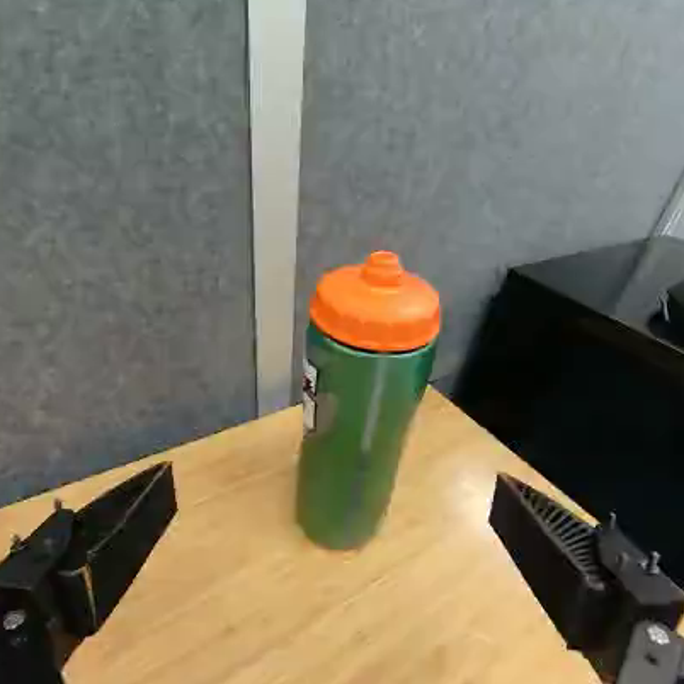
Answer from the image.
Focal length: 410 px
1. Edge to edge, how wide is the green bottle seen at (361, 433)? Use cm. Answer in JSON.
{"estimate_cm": 6.4}
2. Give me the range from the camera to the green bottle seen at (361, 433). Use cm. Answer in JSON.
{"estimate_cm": 23.4}
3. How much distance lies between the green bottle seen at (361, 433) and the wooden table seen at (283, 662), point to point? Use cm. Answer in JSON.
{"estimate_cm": 15.5}
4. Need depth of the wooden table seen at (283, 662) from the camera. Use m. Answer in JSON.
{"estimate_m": 0.253}
